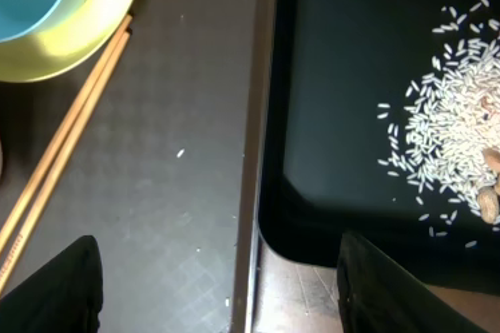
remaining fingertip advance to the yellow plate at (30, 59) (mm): 219
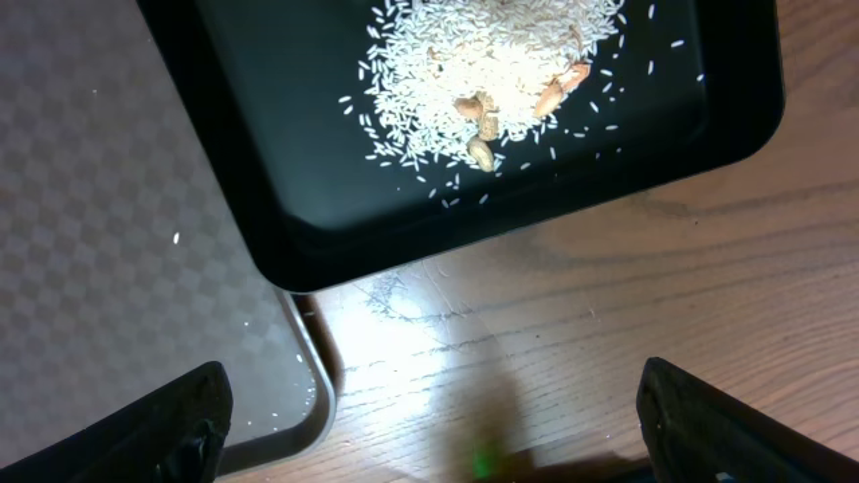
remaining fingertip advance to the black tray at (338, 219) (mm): 167
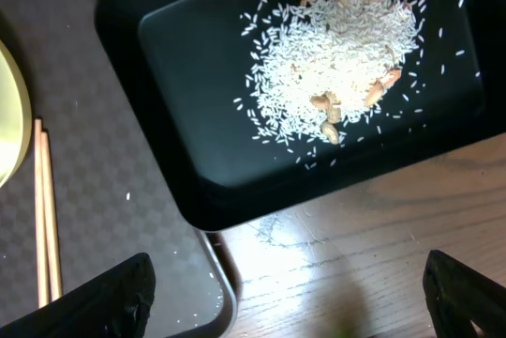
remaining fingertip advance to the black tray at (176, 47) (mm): 188
